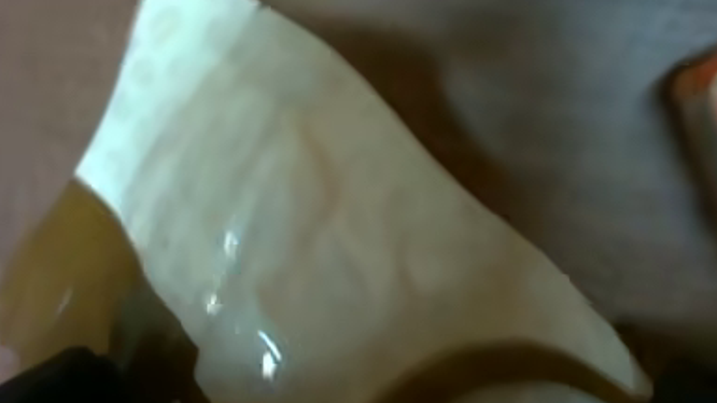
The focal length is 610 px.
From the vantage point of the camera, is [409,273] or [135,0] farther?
[135,0]

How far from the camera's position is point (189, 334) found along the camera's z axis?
0.104 metres

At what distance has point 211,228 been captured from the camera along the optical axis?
10.3 cm

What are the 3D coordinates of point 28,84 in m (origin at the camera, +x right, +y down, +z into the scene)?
(-0.070, -0.025, 0.129)

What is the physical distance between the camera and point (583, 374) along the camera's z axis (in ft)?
0.316

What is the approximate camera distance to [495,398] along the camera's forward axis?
0.318 ft

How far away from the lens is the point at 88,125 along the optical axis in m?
0.128

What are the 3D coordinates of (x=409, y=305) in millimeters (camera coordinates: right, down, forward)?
(8, 16, 98)

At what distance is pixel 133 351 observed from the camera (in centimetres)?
10.6

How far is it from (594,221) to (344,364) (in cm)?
5.1

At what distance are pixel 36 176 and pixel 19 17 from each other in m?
0.034

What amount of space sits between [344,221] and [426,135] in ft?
0.080

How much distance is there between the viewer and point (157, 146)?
0.354ft

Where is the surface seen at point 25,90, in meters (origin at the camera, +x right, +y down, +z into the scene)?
(-0.071, -0.024, 0.130)

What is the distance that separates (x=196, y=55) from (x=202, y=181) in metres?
0.023

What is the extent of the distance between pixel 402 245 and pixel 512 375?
0.027 metres

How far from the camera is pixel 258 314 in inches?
3.97

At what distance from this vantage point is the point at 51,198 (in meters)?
0.133

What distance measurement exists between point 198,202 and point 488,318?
0.051 meters

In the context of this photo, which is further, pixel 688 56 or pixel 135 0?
pixel 135 0
